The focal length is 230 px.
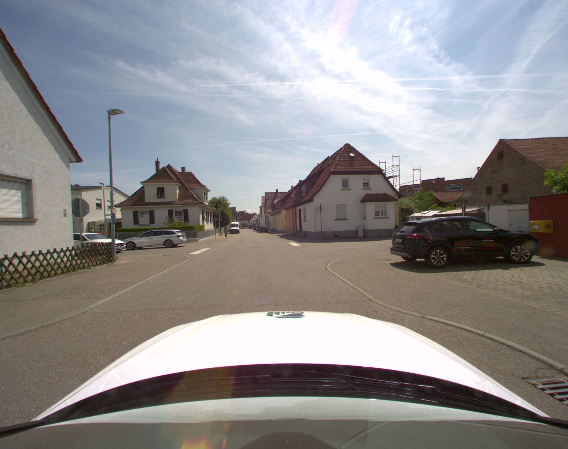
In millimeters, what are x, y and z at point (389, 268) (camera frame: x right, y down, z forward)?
(3528, 1451, 7699)

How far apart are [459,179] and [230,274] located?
84.9 metres

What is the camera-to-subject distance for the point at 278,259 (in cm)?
1003

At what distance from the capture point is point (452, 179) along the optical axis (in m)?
71.2

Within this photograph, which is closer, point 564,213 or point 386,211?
point 564,213

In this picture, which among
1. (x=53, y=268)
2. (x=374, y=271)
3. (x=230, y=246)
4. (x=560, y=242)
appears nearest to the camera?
(x=374, y=271)

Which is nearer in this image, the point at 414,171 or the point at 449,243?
the point at 449,243

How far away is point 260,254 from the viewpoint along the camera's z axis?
12.0m

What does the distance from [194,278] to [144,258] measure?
19.6 feet

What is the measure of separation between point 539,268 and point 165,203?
30.6m

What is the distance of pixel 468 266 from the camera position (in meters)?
7.52

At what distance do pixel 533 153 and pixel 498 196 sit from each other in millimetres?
5040

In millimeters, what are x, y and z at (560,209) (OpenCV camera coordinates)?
(10124, -552, 8501)

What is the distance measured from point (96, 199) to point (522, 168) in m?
50.2

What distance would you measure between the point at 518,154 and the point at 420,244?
2798 cm

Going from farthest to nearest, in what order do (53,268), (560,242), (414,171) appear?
(414,171)
(560,242)
(53,268)

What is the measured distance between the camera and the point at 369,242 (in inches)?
674

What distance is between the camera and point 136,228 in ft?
90.0

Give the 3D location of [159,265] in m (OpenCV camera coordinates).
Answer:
(-4.91, 1.59, 9.02)

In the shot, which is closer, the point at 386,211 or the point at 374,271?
the point at 374,271

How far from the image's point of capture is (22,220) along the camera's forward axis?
7647mm

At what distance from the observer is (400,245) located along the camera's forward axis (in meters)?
8.26

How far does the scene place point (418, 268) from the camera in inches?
299
